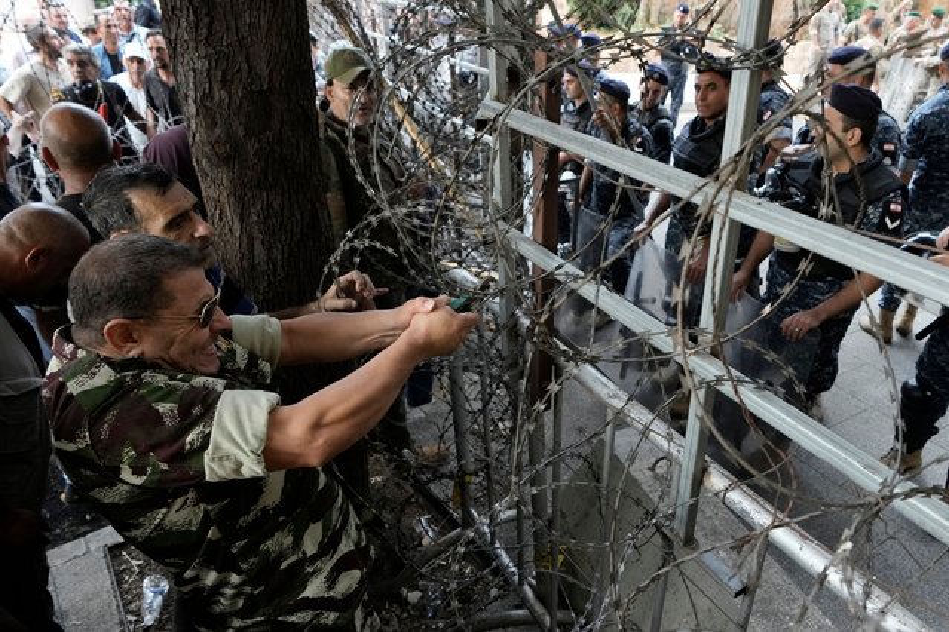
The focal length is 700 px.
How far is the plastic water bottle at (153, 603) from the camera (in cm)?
283.6
